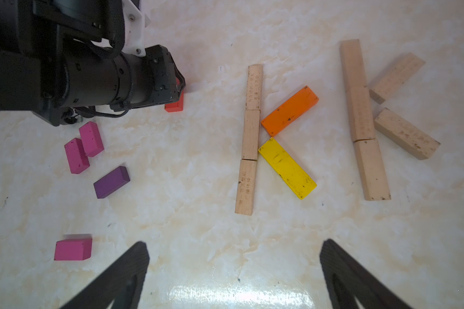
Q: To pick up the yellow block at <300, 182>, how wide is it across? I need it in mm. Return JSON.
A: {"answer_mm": 29}
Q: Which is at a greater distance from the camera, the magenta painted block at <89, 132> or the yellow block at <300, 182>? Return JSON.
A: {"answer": "magenta painted block"}
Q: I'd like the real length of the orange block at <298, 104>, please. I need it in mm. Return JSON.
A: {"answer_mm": 90}
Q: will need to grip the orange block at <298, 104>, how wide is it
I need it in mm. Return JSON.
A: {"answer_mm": 30}
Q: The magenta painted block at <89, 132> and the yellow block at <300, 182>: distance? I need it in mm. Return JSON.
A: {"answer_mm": 391}
